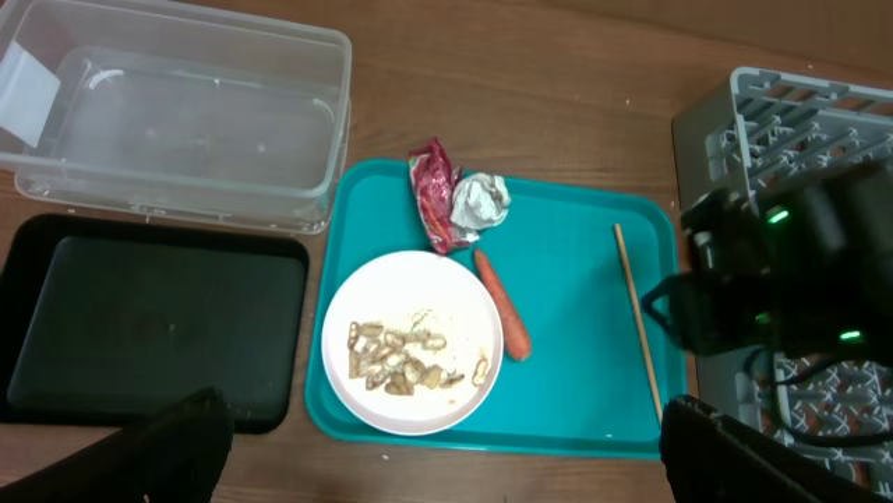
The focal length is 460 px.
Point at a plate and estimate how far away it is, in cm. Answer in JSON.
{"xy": [410, 288], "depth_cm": 49.1}
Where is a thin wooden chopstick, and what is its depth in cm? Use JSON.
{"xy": [618, 231], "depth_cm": 56.1}
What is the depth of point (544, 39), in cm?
63.8
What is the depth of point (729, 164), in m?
0.52
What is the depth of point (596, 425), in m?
0.49
